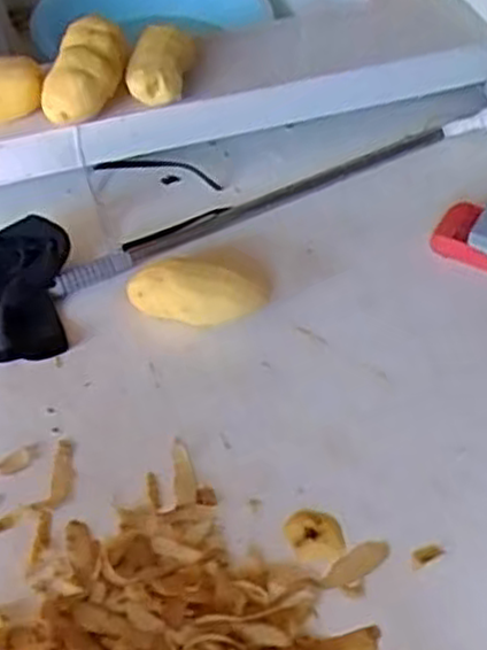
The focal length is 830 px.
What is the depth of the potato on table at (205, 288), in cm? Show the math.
Endpoints: (129, 278), (265, 305)
Real size ≈ 12.5 cm
Size in the image = √((265 - 129)² + (305 - 278)²) = 139 px
Depth = focal length × real size / size in the image = 830 × 12.5 / 139 = 74.6 cm
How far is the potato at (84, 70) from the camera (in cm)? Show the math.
Endpoints: (106, 19), (57, 125)
Real size ≈ 11.5 cm
Size in the image = √((106 - 57)² + (125 - 19)²) = 117 px
Depth = focal length × real size / size in the image = 830 × 11.5 / 117 = 81.6 cm
